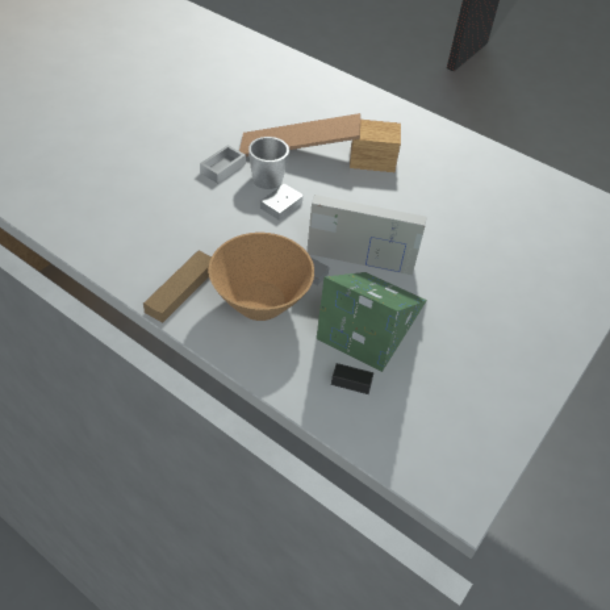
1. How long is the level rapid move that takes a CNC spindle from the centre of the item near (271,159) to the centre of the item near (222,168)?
8.7 cm
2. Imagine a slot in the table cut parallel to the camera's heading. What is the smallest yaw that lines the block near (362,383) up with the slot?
80°
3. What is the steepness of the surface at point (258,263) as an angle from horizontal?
60°
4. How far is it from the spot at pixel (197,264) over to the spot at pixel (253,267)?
8.8 cm
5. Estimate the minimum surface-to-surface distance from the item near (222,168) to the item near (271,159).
2.8 cm
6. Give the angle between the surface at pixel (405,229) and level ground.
89°
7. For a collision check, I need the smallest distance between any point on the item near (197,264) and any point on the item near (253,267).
4.0 cm
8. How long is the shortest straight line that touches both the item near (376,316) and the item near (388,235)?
1.3 cm
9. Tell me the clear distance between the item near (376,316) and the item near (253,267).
3.0 cm
